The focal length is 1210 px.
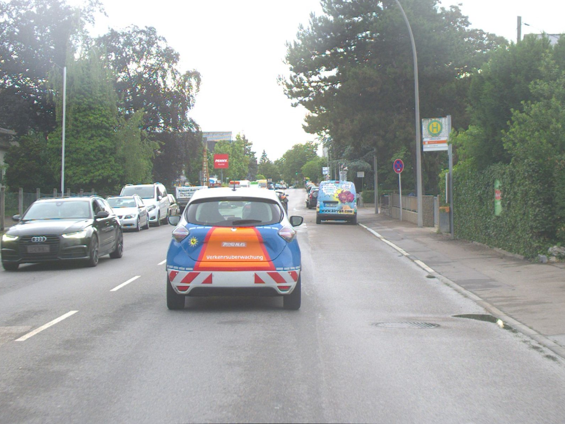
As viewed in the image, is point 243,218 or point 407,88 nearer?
point 243,218

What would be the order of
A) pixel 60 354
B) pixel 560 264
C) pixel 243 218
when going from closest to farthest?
pixel 60 354
pixel 243 218
pixel 560 264

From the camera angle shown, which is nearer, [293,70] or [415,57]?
[415,57]

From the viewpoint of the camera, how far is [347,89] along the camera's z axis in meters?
55.5

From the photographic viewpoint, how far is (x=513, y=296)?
1709 centimetres

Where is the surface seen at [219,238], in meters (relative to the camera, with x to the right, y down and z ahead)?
(-0.75, 0.31, 14.38)

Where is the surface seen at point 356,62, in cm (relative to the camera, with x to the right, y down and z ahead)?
(331, -668, 5449)

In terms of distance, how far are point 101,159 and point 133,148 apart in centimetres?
212

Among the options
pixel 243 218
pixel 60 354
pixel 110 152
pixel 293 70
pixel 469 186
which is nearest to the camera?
pixel 60 354

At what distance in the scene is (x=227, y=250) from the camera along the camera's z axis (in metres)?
14.4

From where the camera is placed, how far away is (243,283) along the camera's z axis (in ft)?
47.1

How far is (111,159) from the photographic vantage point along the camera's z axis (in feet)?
205

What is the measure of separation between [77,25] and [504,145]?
54.9 metres

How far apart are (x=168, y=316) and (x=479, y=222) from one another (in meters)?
18.7

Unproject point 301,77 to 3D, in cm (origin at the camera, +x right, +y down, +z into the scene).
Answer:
(88, -632, 5718)

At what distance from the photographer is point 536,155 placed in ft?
77.6

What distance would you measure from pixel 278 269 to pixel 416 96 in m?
40.7

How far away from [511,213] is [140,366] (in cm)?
1753

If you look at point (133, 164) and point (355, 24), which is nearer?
point (355, 24)

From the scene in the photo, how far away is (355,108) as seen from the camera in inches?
2139

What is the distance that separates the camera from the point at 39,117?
261 feet

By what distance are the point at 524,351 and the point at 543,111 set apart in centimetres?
1237

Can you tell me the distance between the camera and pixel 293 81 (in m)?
57.2
